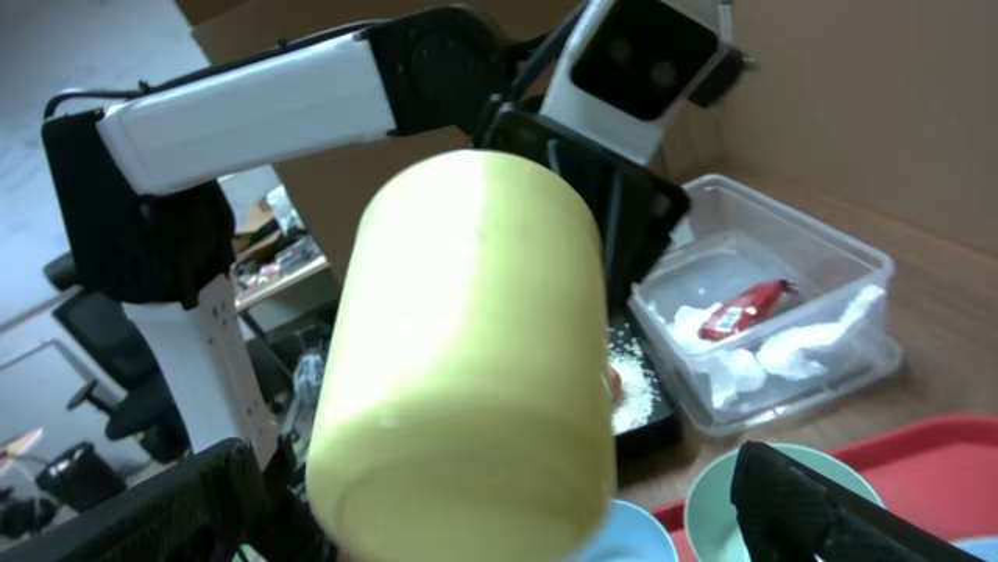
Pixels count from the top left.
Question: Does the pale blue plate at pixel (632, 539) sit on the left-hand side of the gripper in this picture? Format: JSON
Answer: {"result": false}

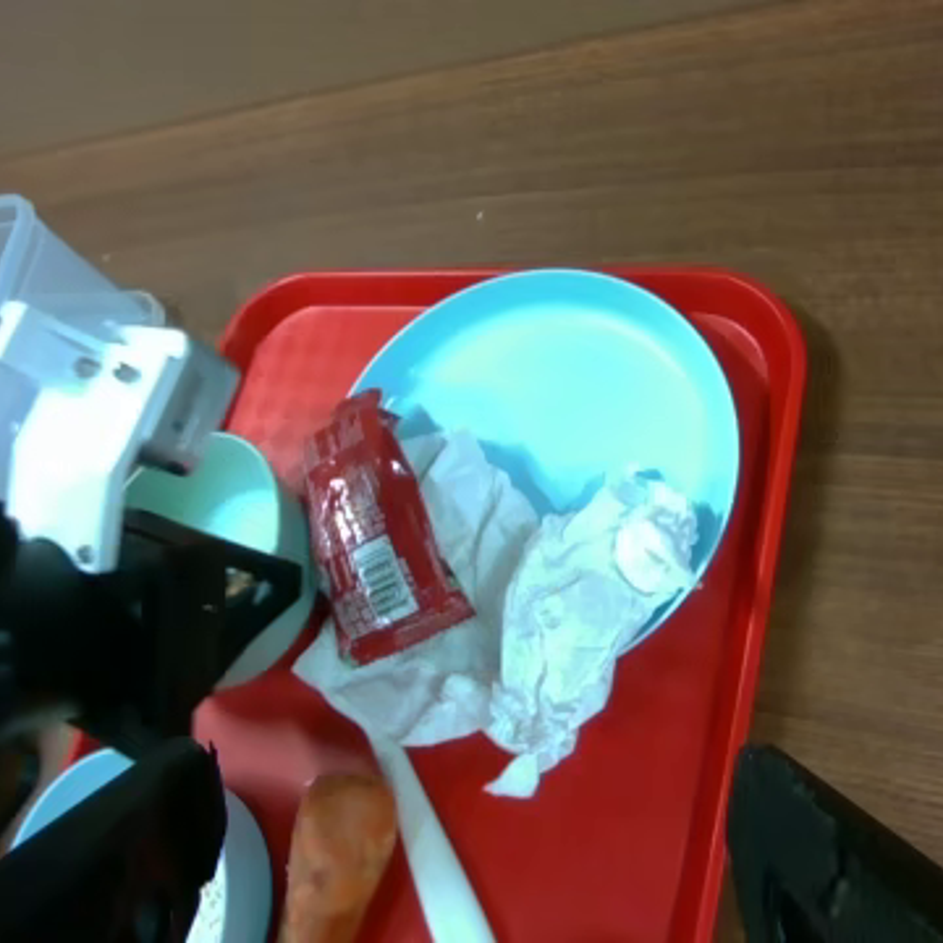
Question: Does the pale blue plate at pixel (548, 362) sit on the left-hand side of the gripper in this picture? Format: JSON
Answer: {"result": false}

